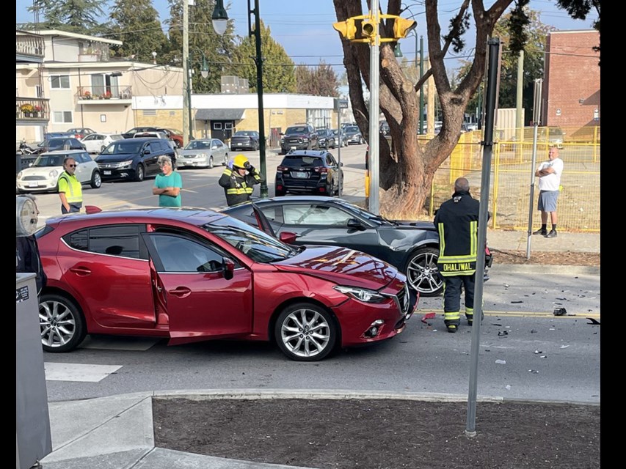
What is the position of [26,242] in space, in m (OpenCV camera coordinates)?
(-1.96, 0.05, 5.17)

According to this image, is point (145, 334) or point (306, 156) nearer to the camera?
point (145, 334)

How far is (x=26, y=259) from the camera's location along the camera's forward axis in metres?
5.18

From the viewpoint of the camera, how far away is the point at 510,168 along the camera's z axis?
3280 cm

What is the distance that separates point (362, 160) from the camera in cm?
4533

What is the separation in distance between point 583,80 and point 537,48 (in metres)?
8.30

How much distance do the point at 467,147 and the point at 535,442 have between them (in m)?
22.1

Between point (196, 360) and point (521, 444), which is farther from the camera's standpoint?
point (196, 360)

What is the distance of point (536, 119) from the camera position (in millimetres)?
13165

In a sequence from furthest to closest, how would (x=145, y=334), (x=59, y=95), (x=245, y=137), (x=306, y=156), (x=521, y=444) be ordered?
(x=59, y=95) > (x=245, y=137) > (x=306, y=156) > (x=145, y=334) > (x=521, y=444)

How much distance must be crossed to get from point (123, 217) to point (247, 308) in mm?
1761

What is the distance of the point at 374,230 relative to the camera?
11.0m

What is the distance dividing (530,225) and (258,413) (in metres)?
8.98

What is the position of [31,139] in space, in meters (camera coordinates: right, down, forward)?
(-19.69, -6.66, 52.88)

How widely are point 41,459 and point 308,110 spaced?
73136 mm

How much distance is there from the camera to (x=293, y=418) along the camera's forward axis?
596cm

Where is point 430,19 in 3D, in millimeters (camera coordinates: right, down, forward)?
(2820, -5174, 18190)

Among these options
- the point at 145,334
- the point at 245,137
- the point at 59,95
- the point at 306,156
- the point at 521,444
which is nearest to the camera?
the point at 521,444

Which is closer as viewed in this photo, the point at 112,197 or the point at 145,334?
the point at 145,334

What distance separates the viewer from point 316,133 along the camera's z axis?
53409 mm

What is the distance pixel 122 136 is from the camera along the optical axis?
54477mm

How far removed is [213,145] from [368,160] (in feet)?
82.9

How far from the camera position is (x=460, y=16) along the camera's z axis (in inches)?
754
